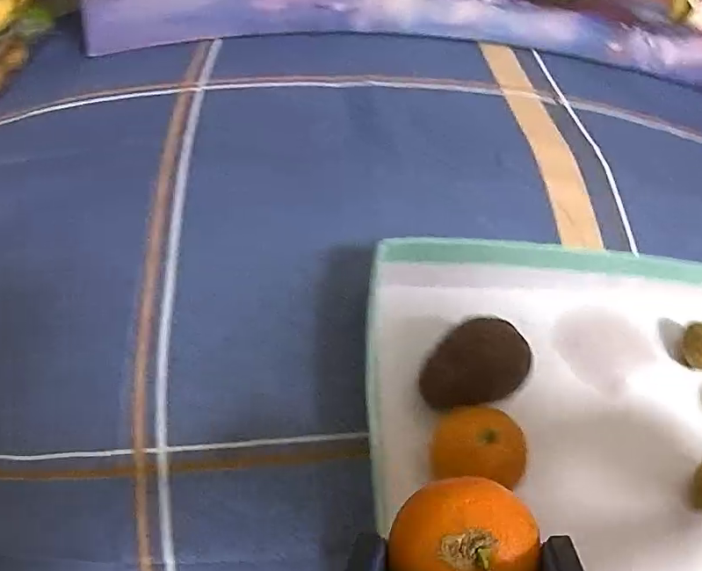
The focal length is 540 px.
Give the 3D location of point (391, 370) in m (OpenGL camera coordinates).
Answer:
(0.016, -0.034, -0.214)

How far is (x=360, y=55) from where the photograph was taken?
1.132 feet

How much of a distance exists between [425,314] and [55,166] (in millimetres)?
227

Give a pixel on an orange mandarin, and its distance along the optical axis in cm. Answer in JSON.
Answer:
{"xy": [464, 550], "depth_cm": 9.3}

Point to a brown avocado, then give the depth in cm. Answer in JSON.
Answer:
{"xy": [475, 361], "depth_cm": 19.2}

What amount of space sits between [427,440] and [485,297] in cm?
7.4

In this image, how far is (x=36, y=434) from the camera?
192 millimetres

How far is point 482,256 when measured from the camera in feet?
0.74

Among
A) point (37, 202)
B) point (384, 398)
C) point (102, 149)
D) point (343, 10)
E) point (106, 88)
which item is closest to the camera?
point (384, 398)

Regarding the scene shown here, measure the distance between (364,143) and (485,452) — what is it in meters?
0.18

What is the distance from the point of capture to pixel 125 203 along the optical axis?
25.9cm

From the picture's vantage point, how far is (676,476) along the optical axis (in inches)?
7.64

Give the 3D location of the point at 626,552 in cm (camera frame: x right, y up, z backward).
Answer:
(10.8, -10.4, -17.5)

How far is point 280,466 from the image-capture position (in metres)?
0.19

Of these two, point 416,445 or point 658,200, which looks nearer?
point 416,445

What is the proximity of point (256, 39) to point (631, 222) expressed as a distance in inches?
10.81

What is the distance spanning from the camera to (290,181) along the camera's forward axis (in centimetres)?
27.0

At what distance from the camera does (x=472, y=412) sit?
0.595 feet

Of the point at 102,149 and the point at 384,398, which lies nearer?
the point at 384,398
